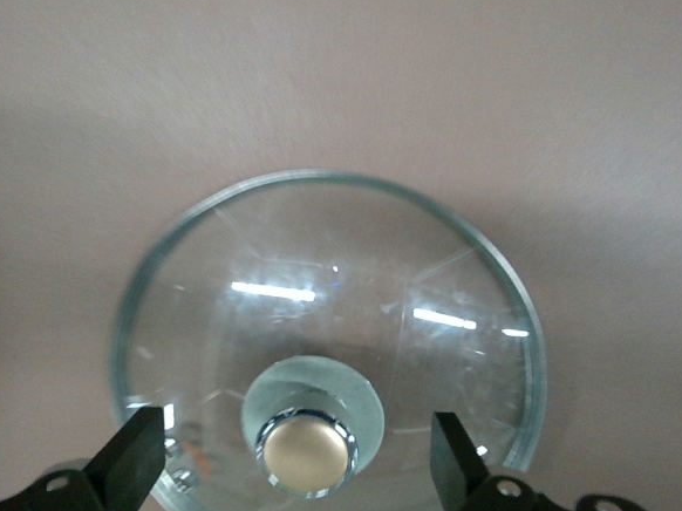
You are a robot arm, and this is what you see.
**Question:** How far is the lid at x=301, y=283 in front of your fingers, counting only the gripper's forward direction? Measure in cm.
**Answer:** approximately 8.4 centimeters

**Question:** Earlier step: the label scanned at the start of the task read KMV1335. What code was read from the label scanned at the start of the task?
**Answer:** KMV1335

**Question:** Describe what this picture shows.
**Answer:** A round clear glass lid with a knob sits on a plain pinkish-beige surface, with two dark gripper fingers reaching in from the bottom.

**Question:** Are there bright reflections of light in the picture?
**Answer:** Yes, there are bright reflections of light in the picture.

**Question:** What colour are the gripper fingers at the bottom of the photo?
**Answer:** The gripper fingers are black.

